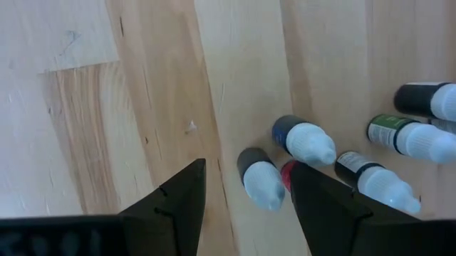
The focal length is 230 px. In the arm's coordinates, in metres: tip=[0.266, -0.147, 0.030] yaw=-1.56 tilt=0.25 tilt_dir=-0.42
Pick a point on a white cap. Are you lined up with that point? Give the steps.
White cap: at (311, 146)
Where the gripper would land: (251, 170)
Offset right in the picture: about 0.023 m
Offset up in the picture: about 0.013 m
Picture right, in the arm's axes = (cos(yaw), sin(yaw)) = (cos(-1.56), sin(-1.56)) = (0.011, -1.000)
Picture up, in the arm's axes = (-sin(yaw), cos(yaw)) = (1.000, 0.011)
Move = offset right * picture right + offset up * picture up = 0.023 * (0.011, -1.000) + 0.013 * (1.000, 0.011) = (0.013, -0.023) m
Target = tip + move = (0.266, -0.147) + (0.013, -0.023) = (0.279, -0.170) m
Length of the move = sqrt(0.013^2 + (-0.023)^2) = 0.026 m
Lined up (within 0.02 m)? 0.026 >= 0.02, so no
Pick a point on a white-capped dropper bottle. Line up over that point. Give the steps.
White-capped dropper bottle: at (414, 138)
Where the gripper would land: (251, 170)
Offset right in the picture: about 0.075 m
Offset up in the picture: about 0.015 m
Picture right, in the arm's axes = (cos(yaw), sin(yaw)) = (cos(-1.56), sin(-1.56)) = (0.011, -1.000)
Picture up, in the arm's axes = (-sin(yaw), cos(yaw)) = (1.000, 0.011)
Move = offset right * picture right + offset up * picture up = 0.075 * (0.011, -1.000) + 0.015 * (1.000, 0.011) = (0.016, -0.075) m
Target = tip + move = (0.266, -0.147) + (0.016, -0.075) = (0.282, -0.222) m
Length of the move = sqrt(0.016^2 + (-0.075)^2) = 0.077 m
Lined up to begin with (within 0.02 m)? 0.077 >= 0.02, so no
